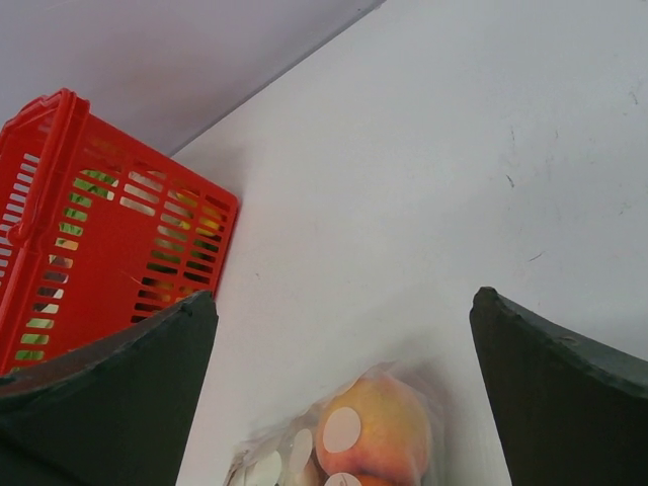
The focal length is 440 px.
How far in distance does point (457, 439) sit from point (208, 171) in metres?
0.53

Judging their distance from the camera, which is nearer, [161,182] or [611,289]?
[611,289]

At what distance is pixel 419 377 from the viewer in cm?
35.9

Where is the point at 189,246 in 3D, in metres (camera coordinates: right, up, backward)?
(-0.162, -0.005, -0.541)

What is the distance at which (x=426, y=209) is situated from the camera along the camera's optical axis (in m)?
0.40

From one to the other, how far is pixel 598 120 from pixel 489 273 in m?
0.14

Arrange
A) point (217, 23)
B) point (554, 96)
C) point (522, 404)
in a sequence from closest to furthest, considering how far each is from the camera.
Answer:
point (522, 404) → point (554, 96) → point (217, 23)

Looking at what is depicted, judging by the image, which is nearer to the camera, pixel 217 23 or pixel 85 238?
pixel 85 238

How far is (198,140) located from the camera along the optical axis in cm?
74.6

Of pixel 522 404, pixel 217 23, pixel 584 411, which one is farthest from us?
pixel 217 23

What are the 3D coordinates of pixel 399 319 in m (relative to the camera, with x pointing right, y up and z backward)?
(0.068, -0.068, -0.387)

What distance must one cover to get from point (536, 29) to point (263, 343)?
16.30 inches

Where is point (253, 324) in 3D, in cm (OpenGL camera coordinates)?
(-8.2, -9.6, -52.0)

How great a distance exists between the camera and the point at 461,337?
13.54 inches

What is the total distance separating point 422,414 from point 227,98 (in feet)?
1.85

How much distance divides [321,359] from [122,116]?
21.43 inches

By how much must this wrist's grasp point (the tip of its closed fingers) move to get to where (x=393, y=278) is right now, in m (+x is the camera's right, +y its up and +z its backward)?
(0.058, -0.014, -0.254)

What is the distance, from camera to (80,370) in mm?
82

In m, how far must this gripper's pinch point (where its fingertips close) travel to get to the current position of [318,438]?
0.18

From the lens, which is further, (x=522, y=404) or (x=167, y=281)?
(x=167, y=281)

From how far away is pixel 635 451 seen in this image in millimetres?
63

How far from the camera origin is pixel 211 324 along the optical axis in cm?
14.5

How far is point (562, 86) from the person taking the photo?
0.34 m

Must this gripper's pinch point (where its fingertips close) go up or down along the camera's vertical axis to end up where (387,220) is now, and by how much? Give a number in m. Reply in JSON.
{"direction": "up", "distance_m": 0.041}

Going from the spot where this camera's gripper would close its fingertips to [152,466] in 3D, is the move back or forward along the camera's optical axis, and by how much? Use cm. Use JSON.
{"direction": "back", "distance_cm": 4.6}

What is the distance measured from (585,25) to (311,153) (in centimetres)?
30.4

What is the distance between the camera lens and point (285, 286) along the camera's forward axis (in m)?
0.50
